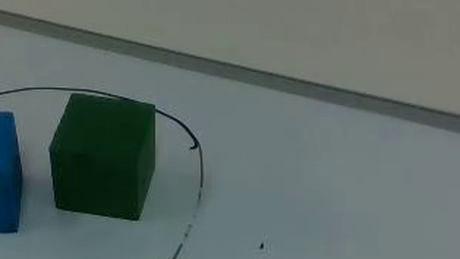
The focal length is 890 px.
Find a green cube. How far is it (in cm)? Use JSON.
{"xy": [103, 149], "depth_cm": 47.4}
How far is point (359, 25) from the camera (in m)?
0.64
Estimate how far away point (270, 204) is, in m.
0.52
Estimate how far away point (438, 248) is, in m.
0.49
